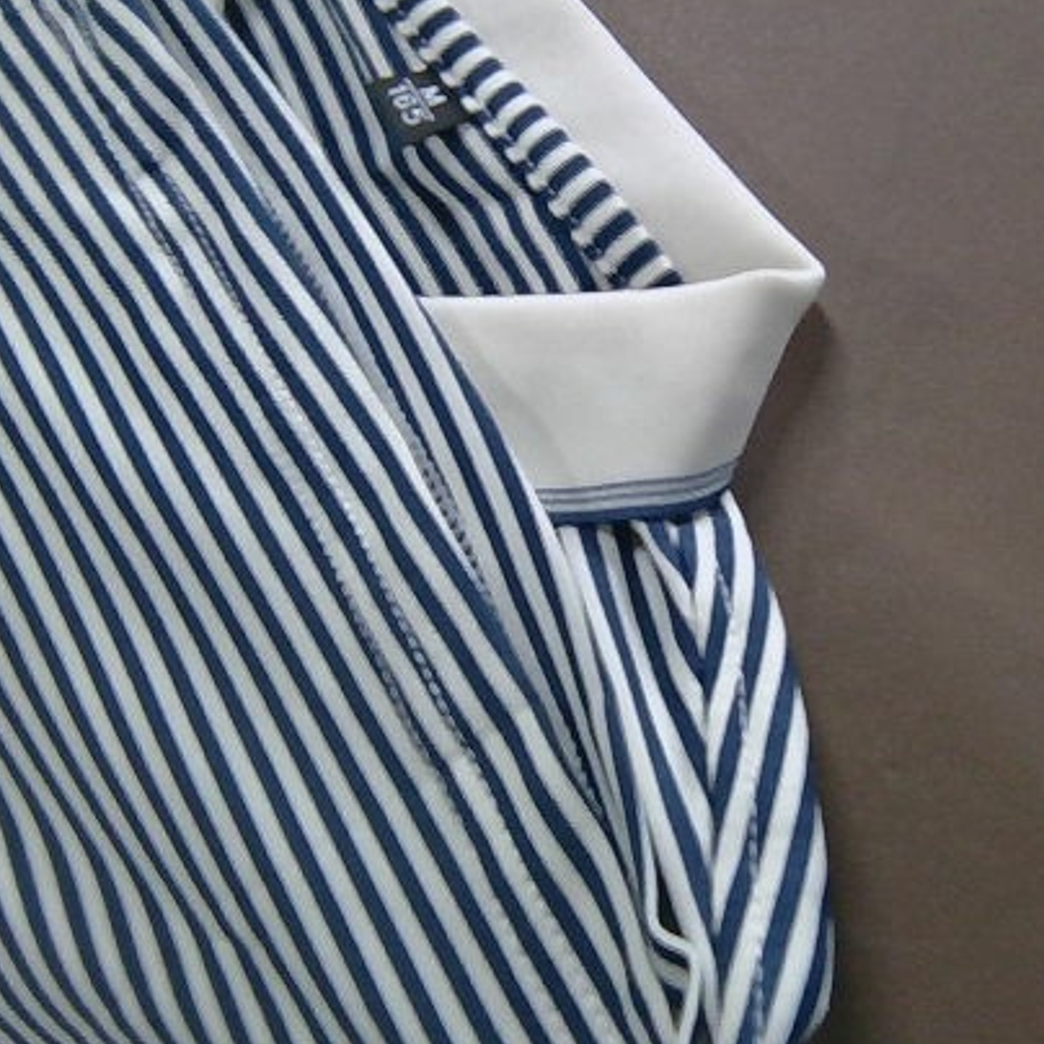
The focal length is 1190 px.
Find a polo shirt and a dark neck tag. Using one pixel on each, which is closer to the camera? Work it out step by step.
Polo shirt: at (303, 727), depth ≈ 20.0 cm
Dark neck tag: at (419, 107), depth ≈ 22.3 cm
Comparison: 20.0 < 22.3
Closer: polo shirt
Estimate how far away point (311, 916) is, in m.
0.19
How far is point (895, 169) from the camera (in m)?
0.22
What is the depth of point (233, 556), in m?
0.21
